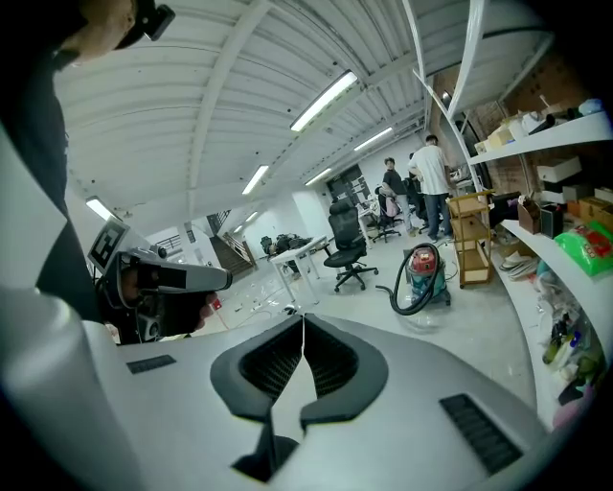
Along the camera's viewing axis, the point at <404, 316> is 1.04 m out.
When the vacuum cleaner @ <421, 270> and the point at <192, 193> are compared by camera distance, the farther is the point at <192, 193>.
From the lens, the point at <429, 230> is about 1.96 m away.
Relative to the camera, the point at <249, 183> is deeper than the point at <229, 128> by 1.41 m.
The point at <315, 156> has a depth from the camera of 4.27 m.
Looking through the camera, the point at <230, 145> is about 2.20 m away.
